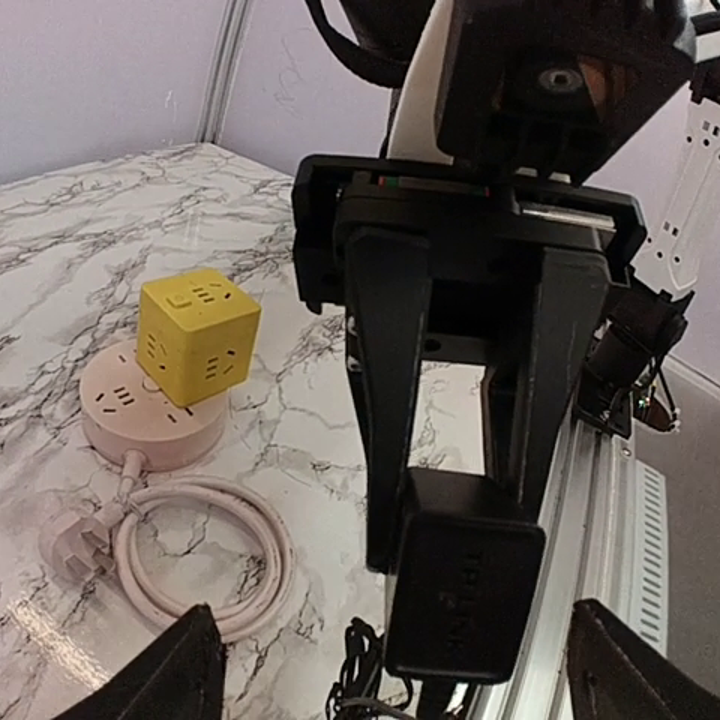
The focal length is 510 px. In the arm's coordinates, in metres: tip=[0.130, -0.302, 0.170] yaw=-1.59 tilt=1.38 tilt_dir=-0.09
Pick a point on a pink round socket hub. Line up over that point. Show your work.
Pink round socket hub: at (129, 416)
Where the gripper would land: (395, 634)
Offset right in the image ≈ -0.122 m
Offset up in the image ≈ 0.166 m
Image right, in the arm's axes = (cos(yaw), sin(yaw)) = (cos(-1.59), sin(-1.59)) = (-0.019, -1.000)
Image up, in the arm's axes = (-sin(yaw), cos(yaw)) = (1.000, -0.019)
Move = offset right · image right + offset up · image up = -0.122 · (-0.019, -1.000) + 0.166 · (1.000, -0.019) = (0.168, 0.119) m
New position = tip + move = (0.130, -0.302) + (0.168, 0.119) = (0.298, -0.183) m
Length of the move = √(0.168² + 0.119²) = 0.206 m
Lined up already (within 0.02 m)? 0.206 ≥ 0.02, so no
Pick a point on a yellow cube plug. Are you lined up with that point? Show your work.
Yellow cube plug: at (198, 318)
Where the gripper would land: (395, 634)
Offset right in the image ≈ -0.093 m
Offset up in the image ≈ 0.198 m
Image right, in the arm's axes = (cos(yaw), sin(yaw)) = (cos(-1.59), sin(-1.59)) = (-0.019, -1.000)
Image up, in the arm's axes = (-sin(yaw), cos(yaw)) = (1.000, -0.019)
Move = offset right · image right + offset up · image up = -0.093 · (-0.019, -1.000) + 0.198 · (1.000, -0.019) = (0.200, 0.089) m
New position = tip + move = (0.130, -0.302) + (0.200, 0.089) = (0.330, -0.213) m
Length of the move = √(0.200² + 0.089²) = 0.219 m
Lined up (within 0.02 m)? 0.219 ≥ 0.02, so no
